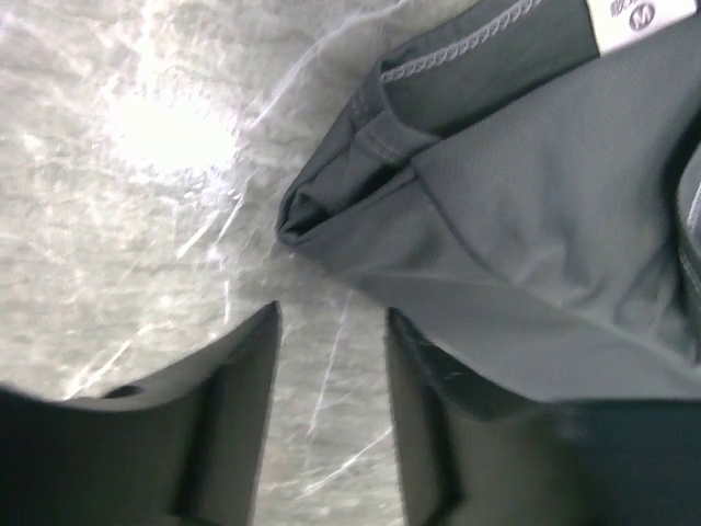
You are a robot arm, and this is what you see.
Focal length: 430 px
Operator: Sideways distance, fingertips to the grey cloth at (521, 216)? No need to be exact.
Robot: right: 6 cm
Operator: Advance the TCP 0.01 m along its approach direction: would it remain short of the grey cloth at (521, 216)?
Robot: yes
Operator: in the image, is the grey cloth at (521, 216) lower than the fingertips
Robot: no
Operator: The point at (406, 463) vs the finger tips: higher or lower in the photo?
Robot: lower
